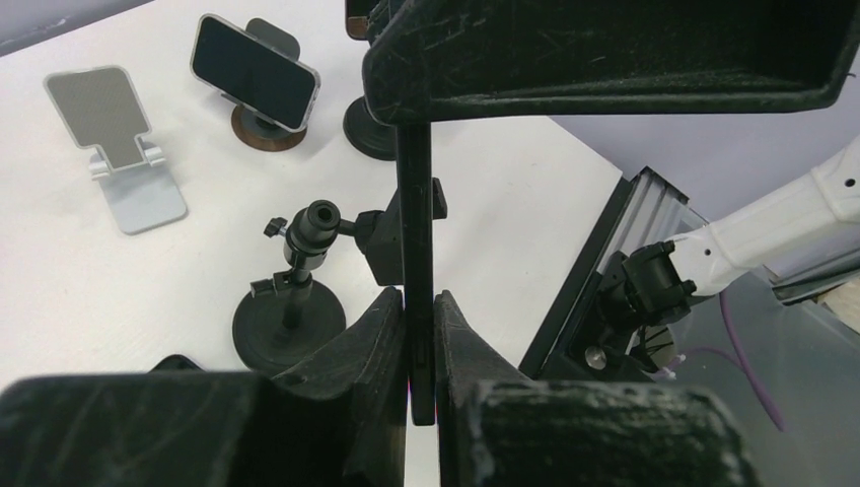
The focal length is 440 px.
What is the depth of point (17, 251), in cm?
41.9
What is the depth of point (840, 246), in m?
0.65
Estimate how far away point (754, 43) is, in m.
0.08
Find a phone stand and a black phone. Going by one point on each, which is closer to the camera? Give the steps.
Phone stand: at (93, 96), depth ≈ 40.2 cm
Black phone: at (237, 65), depth ≈ 49.0 cm
Depths: 40.2 < 49.0
Closer: phone stand
